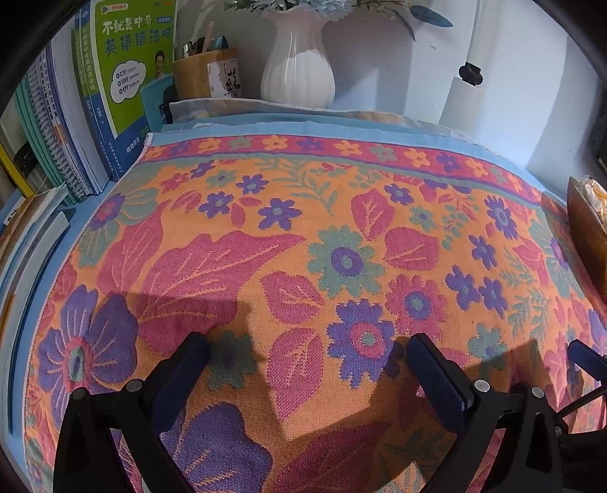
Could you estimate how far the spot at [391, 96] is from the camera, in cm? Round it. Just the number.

28

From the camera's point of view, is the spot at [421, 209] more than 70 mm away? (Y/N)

Y

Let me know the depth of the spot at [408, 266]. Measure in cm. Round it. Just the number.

14

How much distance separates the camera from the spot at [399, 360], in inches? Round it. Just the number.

4

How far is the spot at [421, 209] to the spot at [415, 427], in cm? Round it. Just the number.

15

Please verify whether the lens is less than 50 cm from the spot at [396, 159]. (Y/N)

Y

